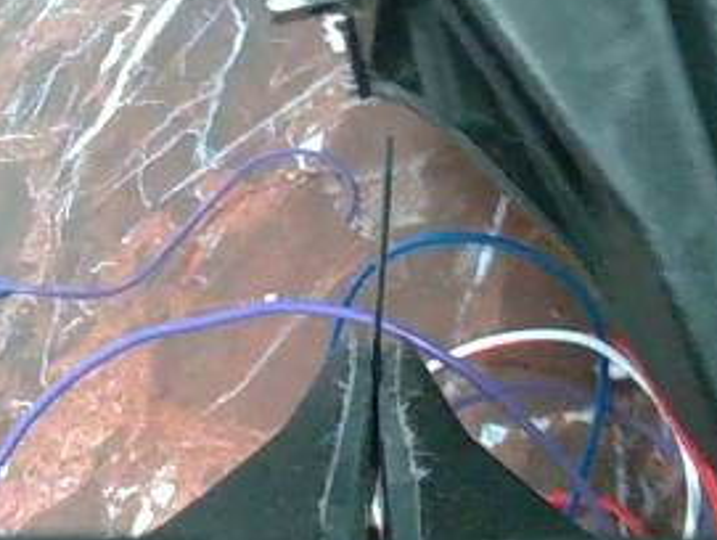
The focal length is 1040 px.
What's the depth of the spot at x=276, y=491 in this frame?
Approximately 92 mm.
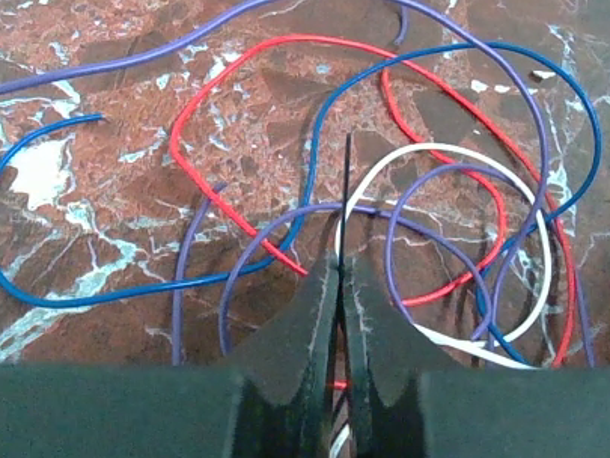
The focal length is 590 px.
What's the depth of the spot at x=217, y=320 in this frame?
Approximately 154 mm.
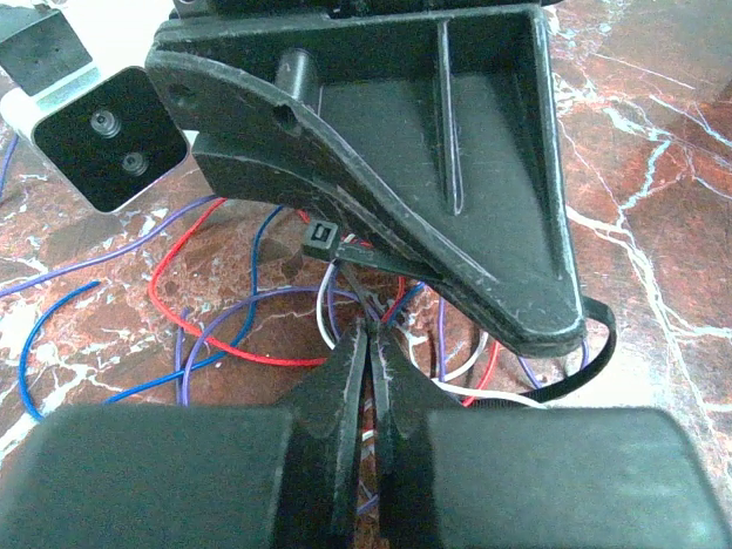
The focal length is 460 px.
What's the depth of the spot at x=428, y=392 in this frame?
Approximately 88 mm.
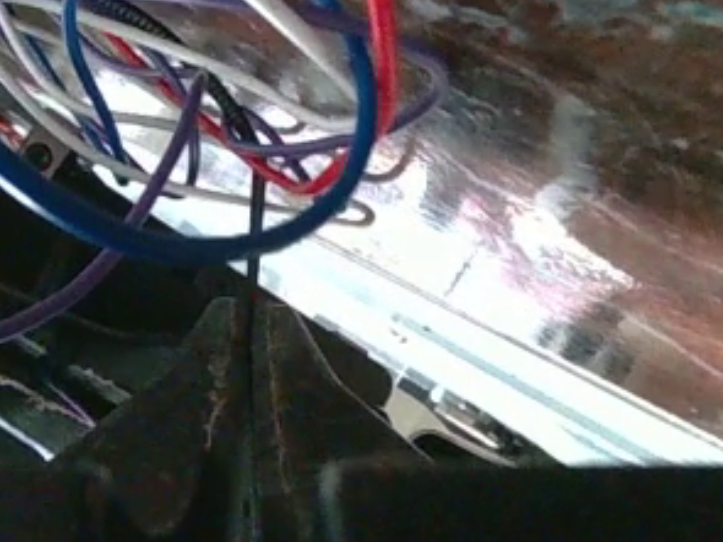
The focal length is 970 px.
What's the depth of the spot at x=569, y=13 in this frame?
Approximately 68 mm.
